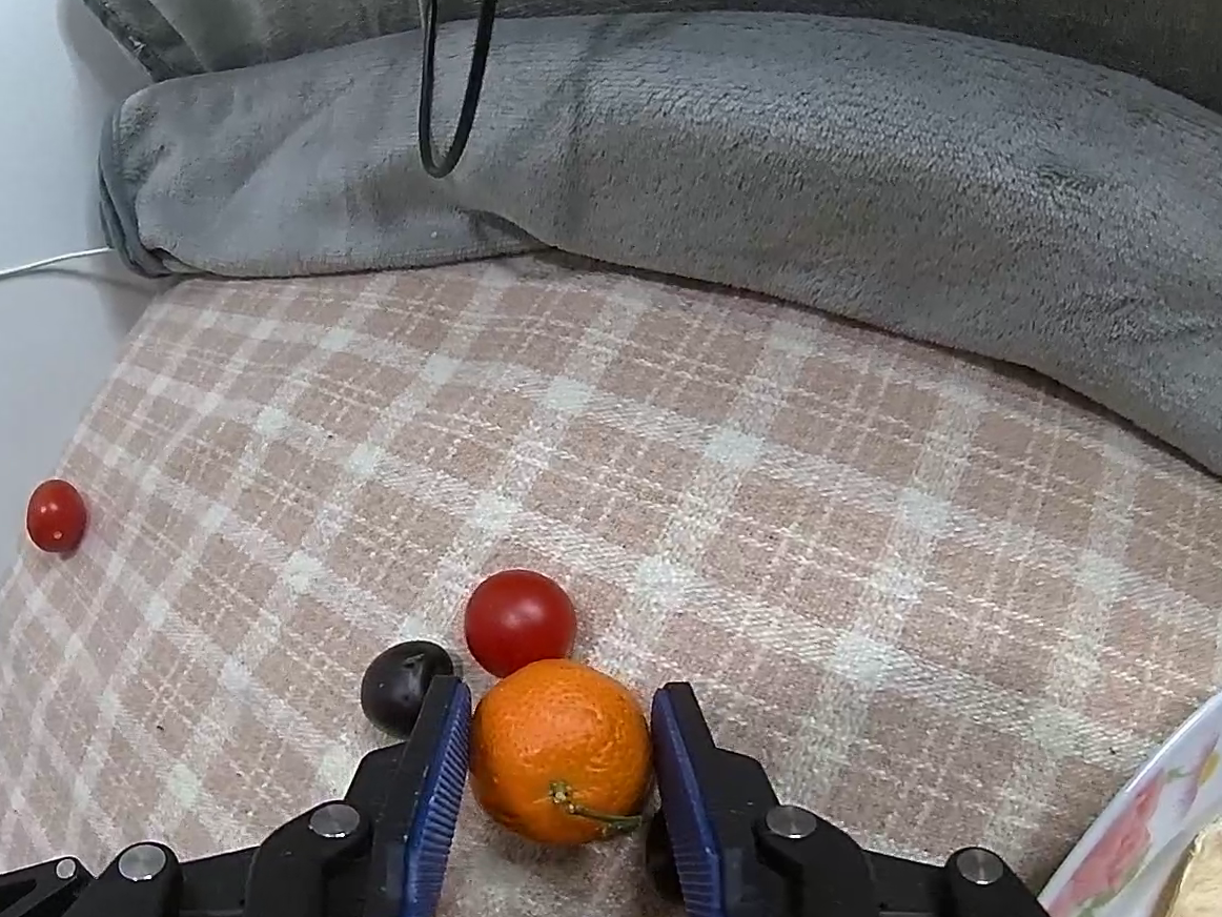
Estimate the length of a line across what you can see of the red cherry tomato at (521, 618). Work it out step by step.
Real span ≈ 2.5 cm
Endpoints: (463, 638), (571, 601)
Span in the image = √((571 - 463)² + (638 - 601)²) = 114 px
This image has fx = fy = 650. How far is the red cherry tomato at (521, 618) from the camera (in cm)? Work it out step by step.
Depth = focal length × real span / span in the image = 650 × 2.5 / 114 = 14.3 cm
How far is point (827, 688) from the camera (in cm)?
12.9
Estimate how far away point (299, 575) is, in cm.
18.4
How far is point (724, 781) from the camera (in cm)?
8.9
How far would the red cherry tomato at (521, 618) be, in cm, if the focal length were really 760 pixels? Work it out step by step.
Depth = focal length × real span / span in the image = 760 × 2.5 / 114 = 16.7 cm
